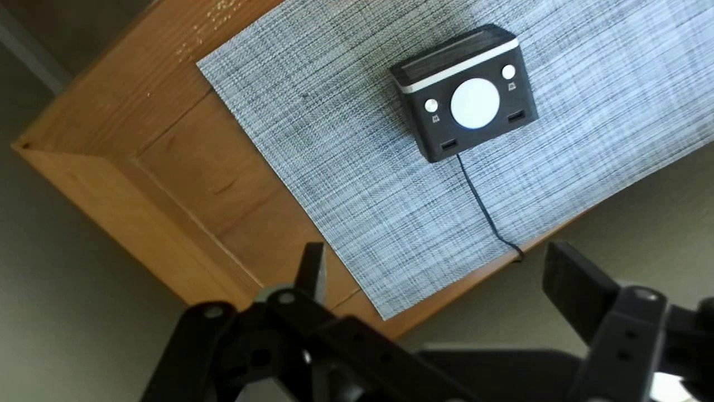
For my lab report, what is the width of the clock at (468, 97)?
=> Approximately 9.9 cm.
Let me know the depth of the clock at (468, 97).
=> Approximately 33.0 cm.
